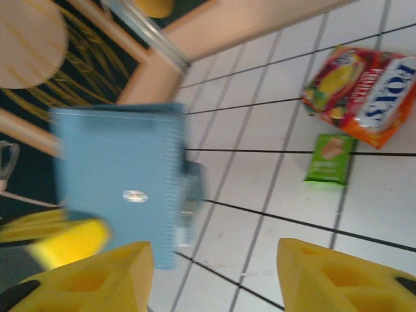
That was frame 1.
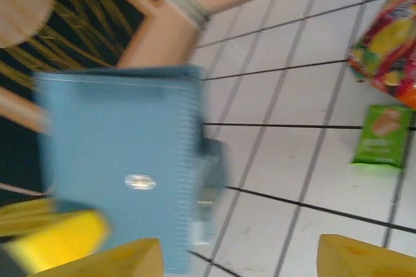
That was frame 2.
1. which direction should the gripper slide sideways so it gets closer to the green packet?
Right
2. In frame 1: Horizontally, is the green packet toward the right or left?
Right
